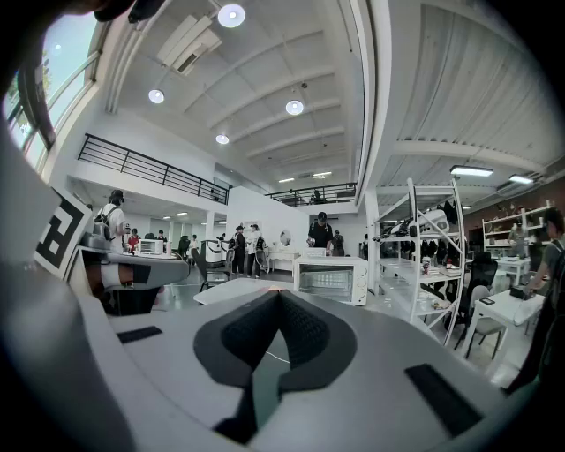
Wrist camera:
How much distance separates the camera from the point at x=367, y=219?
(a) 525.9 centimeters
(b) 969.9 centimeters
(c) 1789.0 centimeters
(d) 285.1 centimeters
(d) 285.1 centimeters
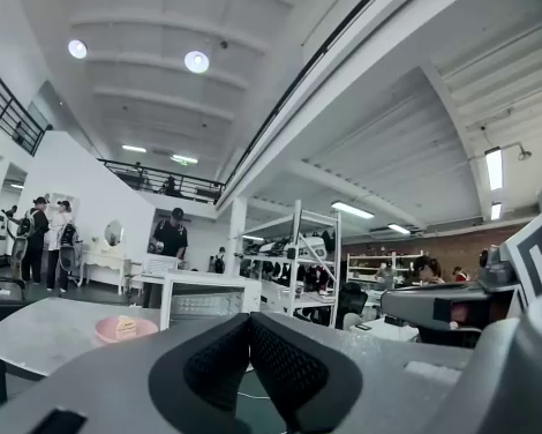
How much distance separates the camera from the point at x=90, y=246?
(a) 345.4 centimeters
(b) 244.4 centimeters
(b) 244.4 centimeters
